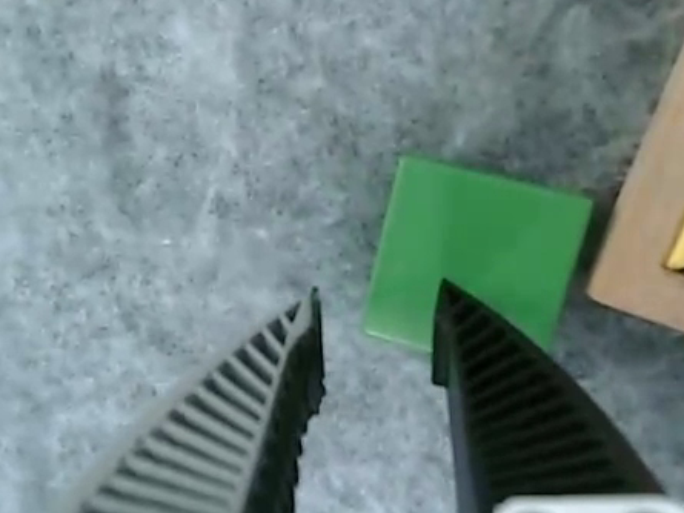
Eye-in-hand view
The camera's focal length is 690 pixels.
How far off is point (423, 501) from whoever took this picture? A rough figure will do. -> 147 millimetres
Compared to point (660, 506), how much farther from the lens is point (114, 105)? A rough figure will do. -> 66 millimetres
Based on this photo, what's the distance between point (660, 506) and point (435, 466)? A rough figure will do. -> 72 millimetres
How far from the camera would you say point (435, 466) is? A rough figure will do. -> 145 millimetres
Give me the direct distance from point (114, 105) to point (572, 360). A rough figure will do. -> 105 millimetres
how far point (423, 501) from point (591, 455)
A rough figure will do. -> 68 millimetres
